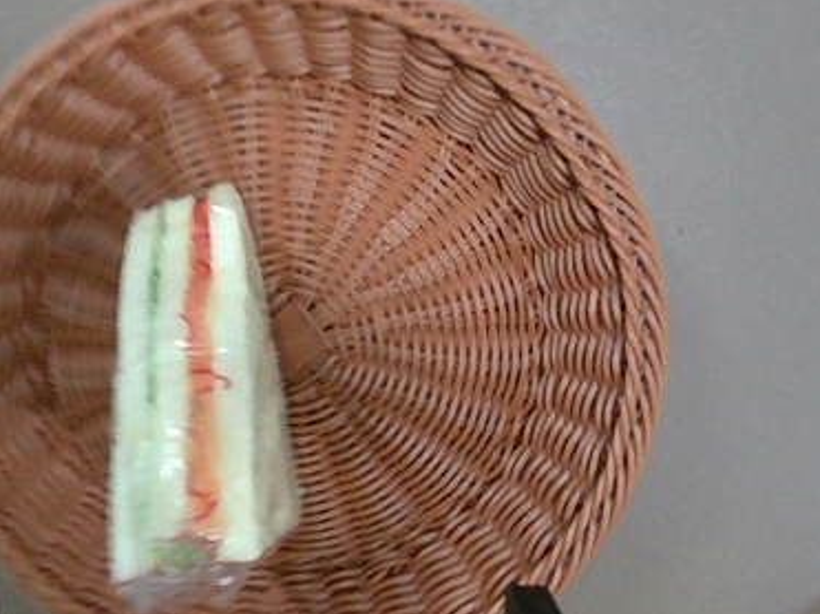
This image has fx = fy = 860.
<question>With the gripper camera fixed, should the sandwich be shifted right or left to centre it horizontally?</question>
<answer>right</answer>
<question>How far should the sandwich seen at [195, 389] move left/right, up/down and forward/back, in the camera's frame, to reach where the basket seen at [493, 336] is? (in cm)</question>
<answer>right by 11.8 centimeters, up by 1.7 centimeters, forward by 7.2 centimeters</answer>
